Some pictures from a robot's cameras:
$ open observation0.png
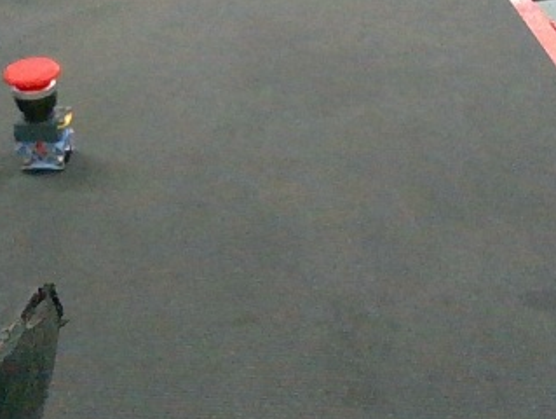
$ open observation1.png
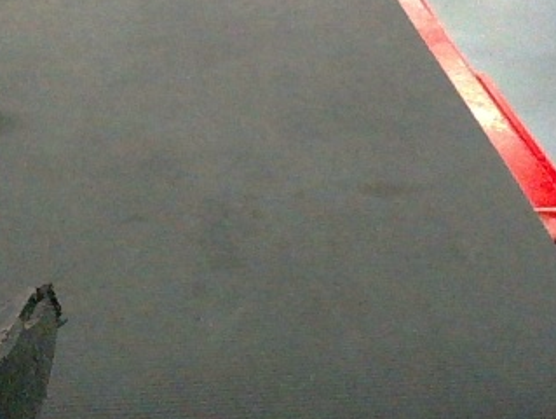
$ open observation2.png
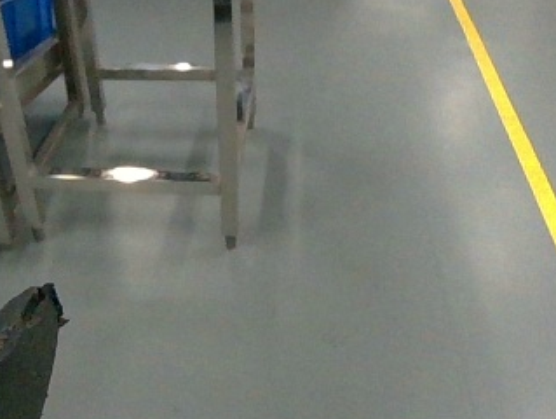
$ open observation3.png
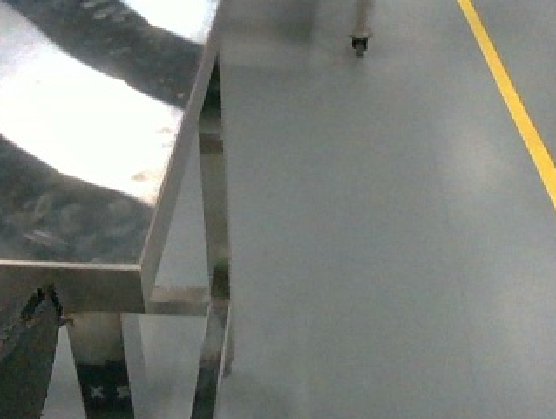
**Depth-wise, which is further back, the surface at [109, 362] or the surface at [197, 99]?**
The surface at [197, 99].

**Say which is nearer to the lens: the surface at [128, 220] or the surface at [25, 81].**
The surface at [128, 220].

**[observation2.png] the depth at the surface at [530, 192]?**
186.9 cm.

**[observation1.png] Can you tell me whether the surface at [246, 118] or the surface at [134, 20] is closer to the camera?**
The surface at [246, 118].

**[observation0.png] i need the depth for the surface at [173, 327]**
39.5 cm.

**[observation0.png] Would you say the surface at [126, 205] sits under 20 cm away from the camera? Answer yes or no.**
No.

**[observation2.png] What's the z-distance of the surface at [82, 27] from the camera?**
197.1 cm.

